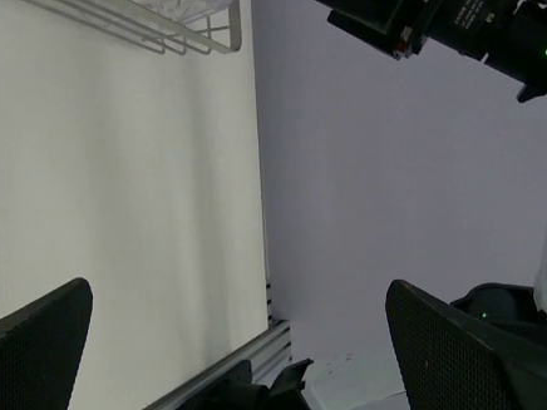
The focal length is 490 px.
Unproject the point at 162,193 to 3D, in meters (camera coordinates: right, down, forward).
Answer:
(-0.129, -0.013, 0.569)

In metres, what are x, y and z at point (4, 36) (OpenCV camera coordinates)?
(-0.209, -0.131, 0.373)

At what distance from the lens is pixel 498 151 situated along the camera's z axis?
0.829 metres

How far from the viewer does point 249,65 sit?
84.5cm

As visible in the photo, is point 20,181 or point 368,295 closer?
point 20,181

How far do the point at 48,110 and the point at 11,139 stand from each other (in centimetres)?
4.9

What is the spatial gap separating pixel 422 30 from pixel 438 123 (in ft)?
1.543

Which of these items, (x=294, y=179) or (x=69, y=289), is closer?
(x=69, y=289)

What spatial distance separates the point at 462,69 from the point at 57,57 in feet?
2.175

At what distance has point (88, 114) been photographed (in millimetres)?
458

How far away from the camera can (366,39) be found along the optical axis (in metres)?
0.498

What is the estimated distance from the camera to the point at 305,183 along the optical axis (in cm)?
94.9

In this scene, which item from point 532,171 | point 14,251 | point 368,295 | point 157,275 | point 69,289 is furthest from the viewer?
point 368,295

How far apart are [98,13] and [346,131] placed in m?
0.537

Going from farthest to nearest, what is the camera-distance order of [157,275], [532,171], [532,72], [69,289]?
[532,171] > [157,275] > [532,72] > [69,289]

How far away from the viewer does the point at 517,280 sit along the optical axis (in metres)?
0.829

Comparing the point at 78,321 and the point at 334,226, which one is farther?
the point at 334,226

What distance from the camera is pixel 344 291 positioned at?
932 millimetres

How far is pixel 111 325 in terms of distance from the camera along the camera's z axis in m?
0.469

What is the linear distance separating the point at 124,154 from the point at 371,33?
0.275m

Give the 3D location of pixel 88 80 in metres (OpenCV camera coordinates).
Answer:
(-0.176, -0.118, 0.461)

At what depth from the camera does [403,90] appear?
88.0 cm

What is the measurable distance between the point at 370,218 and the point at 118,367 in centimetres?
56.2
